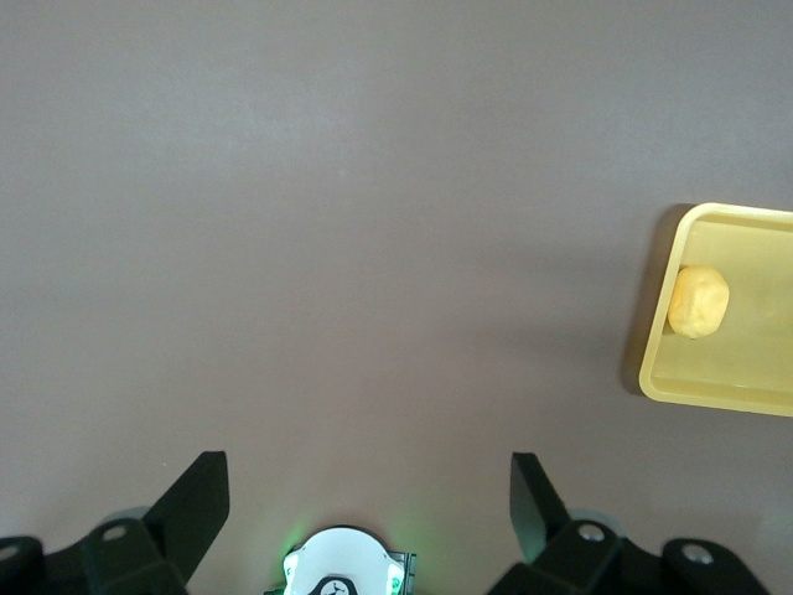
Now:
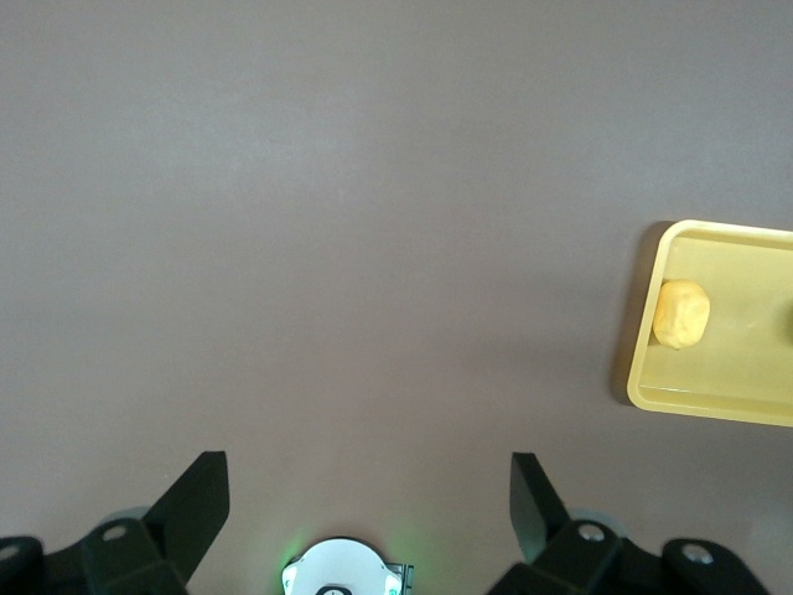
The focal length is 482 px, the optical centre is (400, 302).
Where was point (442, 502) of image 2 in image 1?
[446, 492]
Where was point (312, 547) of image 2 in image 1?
[314, 535]
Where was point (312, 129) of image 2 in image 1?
[311, 104]
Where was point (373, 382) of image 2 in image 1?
[376, 370]
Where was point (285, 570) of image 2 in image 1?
[287, 558]
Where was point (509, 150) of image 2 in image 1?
[521, 127]
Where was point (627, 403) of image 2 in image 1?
[638, 393]
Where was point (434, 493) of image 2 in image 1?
[438, 483]
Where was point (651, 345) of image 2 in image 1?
[665, 334]
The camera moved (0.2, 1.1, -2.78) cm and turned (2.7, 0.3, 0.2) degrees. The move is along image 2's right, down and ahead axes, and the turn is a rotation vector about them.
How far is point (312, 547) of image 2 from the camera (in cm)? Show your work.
Same point in image 1: (314, 535)
Lens distortion: small
With the camera's turn undone = (314, 535) rotated by (-2.7, -0.3, -0.2) degrees = (310, 564)
Parallax in y = 564 - 547 = 17 px
Pixels from centre = 564 - 302 = 262 px
Depth = (focal length * move down - pixels from centre * move ahead) / parallax = (482 * 1.1 - 262 * (-2.78)) / 17 = (530.2 - (-728.36)) / 17 = 1258.56 / 17 = 74.0 cm
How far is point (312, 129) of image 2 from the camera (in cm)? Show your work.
Same point in image 1: (311, 104)
Lens distortion: small
With the camera's turn undone = (311, 104) rotated by (-2.7, -0.3, -0.2) degrees = (309, 130)
Parallax in x = 309 - 312 = -3 px, too small to triangulate
Depth by eye ~ 63.3 cm
